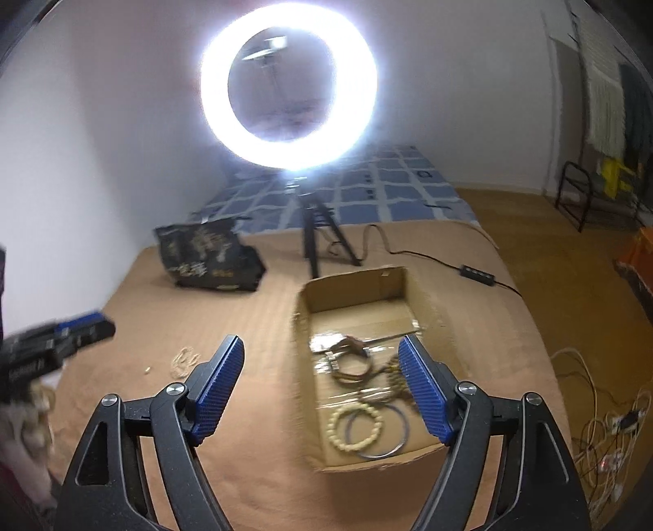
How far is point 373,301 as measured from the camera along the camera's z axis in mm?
393

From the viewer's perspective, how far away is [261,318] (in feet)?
1.344

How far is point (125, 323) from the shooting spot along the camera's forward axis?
44.0cm

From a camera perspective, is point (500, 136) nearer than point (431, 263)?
No

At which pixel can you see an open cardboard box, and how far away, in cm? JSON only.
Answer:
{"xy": [422, 297], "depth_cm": 32.0}

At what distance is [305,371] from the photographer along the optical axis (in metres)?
0.281

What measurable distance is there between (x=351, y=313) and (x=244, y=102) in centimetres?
36.4

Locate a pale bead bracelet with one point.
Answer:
[357, 429]

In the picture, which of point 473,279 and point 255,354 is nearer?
point 255,354

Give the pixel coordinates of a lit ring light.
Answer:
[288, 94]

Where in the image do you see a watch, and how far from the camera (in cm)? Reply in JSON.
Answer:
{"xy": [347, 360], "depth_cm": 31.9}

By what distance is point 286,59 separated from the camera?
0.243m

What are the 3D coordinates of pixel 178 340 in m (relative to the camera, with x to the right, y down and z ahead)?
(-0.259, 0.125, 0.390)

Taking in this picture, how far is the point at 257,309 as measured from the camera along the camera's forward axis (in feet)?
1.406

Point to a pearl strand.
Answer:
(186,362)

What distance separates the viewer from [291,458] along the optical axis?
22.7cm

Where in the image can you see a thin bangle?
[400,445]

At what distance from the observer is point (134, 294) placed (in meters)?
0.522

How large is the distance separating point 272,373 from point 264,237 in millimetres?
385

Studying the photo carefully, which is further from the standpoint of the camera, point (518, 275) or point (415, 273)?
point (518, 275)

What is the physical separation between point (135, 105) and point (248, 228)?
0.628 metres

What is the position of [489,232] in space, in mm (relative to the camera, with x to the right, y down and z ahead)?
(859, -201, 1064)

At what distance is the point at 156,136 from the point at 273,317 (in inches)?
31.76
